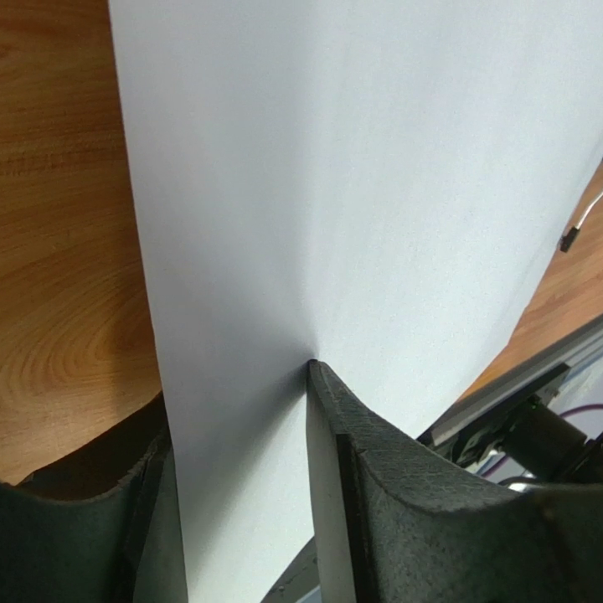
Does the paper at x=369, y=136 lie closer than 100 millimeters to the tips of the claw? Yes
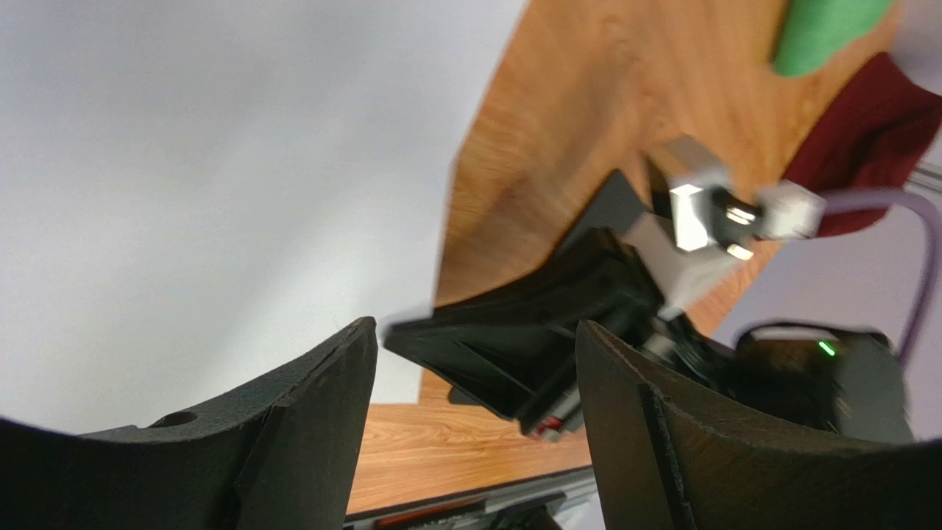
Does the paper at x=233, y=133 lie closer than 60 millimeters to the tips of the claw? No
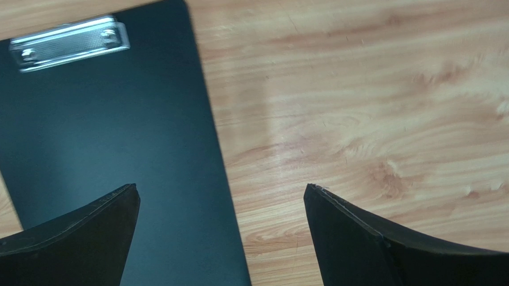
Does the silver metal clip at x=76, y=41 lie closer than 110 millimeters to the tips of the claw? No
